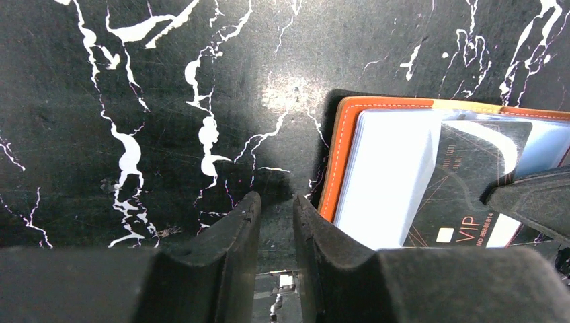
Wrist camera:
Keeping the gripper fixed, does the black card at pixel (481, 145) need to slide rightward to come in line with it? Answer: no
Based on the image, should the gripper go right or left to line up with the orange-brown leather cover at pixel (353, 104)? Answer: right
